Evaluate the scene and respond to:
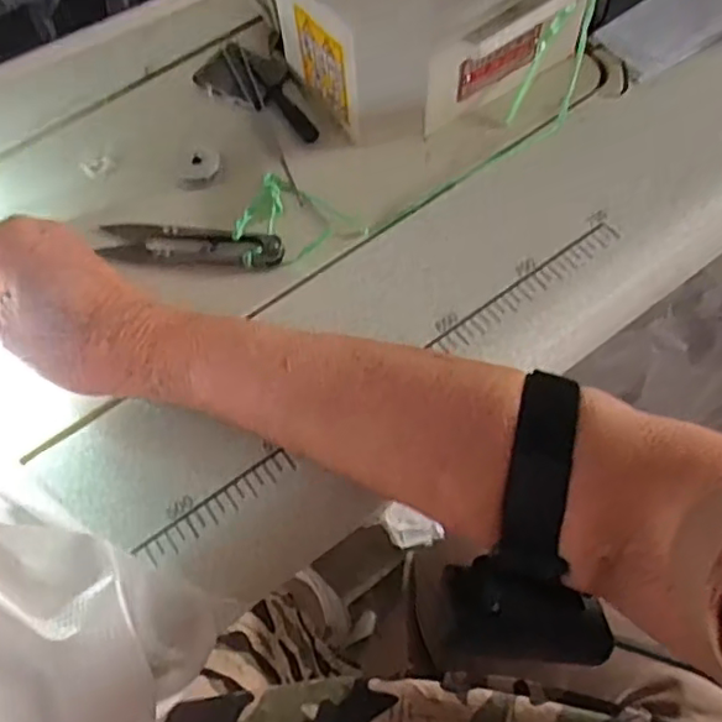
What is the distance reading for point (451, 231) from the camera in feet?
1.202

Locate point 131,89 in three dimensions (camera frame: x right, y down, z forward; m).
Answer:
(-0.134, -0.159, 0.421)

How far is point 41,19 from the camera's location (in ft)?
0.741

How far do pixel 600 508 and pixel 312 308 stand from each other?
16.5cm

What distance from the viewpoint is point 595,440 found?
10.02 inches

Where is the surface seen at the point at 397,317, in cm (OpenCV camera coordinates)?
(1.8, -2.1, 34.9)

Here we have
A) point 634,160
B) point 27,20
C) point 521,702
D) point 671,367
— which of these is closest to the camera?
point 27,20

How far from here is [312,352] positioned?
287 millimetres

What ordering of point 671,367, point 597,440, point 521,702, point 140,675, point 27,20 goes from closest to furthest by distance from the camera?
point 27,20 < point 597,440 < point 140,675 < point 521,702 < point 671,367

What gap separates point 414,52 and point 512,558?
0.239m

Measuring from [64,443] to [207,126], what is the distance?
0.629 ft

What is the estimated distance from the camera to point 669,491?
0.243 meters

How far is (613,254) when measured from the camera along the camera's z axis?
0.355m

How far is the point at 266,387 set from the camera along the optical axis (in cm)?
28.5

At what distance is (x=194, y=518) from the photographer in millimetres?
309

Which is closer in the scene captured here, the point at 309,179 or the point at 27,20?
the point at 27,20

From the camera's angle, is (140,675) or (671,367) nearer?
(140,675)

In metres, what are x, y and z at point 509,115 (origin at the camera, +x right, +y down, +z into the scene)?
(0.082, -0.135, 0.397)

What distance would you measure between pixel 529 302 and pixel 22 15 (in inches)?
9.34

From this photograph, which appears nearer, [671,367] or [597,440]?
[597,440]

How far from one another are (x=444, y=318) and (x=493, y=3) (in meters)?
0.150

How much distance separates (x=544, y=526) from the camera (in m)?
0.262

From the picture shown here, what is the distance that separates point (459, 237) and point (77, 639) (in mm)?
247
